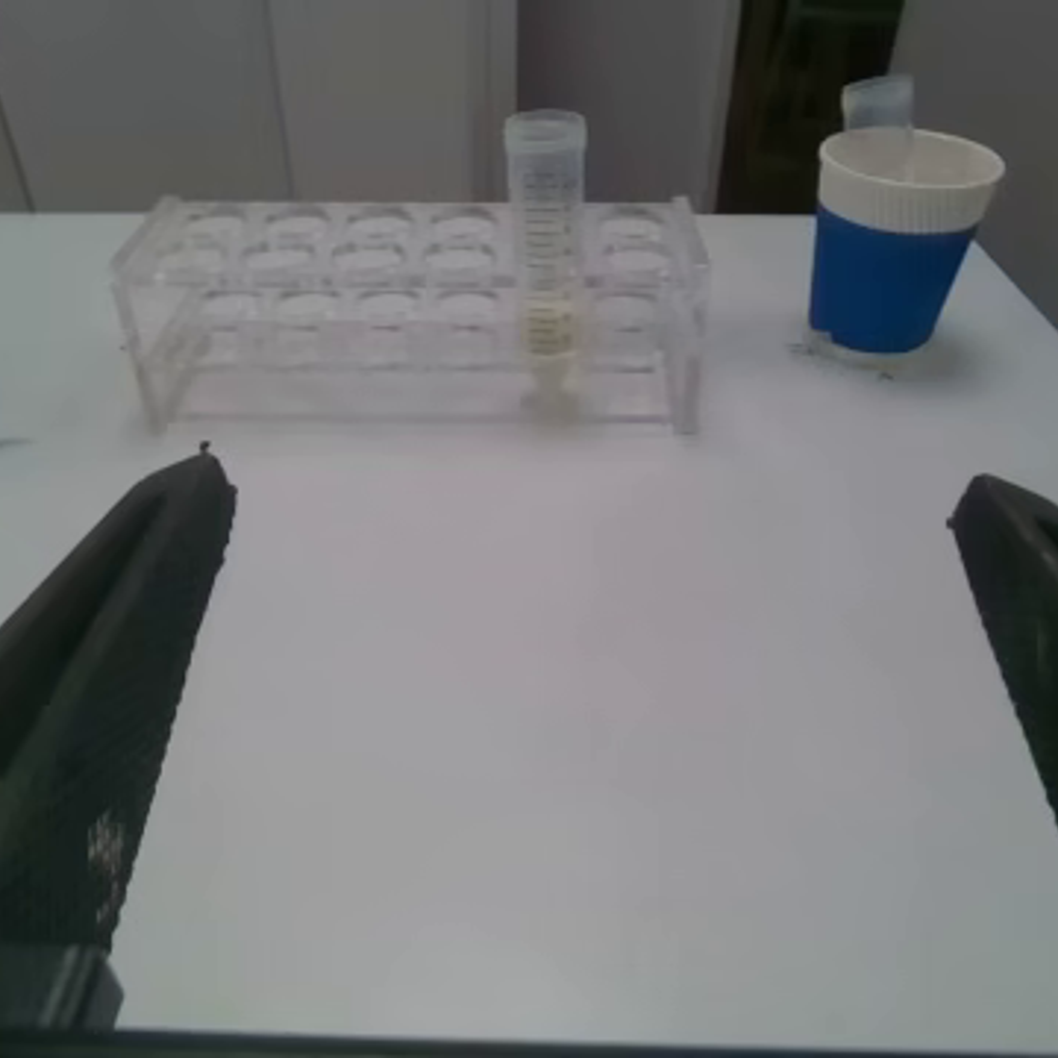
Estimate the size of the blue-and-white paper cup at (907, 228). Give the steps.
True span ≈ 10.4 cm
Endpoints: (898, 358), (914, 129)
Span in pixels = sqrt((914 - 898)^2 + (358 - 129)^2) = 230 px
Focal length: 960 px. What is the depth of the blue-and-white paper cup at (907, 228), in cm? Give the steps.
Depth = focal length * true span / span in pixels = 960 * 10.4 / 230 = 43.4 cm
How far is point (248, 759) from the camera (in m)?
0.283
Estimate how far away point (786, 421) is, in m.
0.420
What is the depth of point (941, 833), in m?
0.262
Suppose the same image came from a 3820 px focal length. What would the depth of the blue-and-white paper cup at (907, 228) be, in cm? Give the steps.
Depth = focal length * true span / span in pixels = 3820 * 10.4 / 230 = 172.7 cm
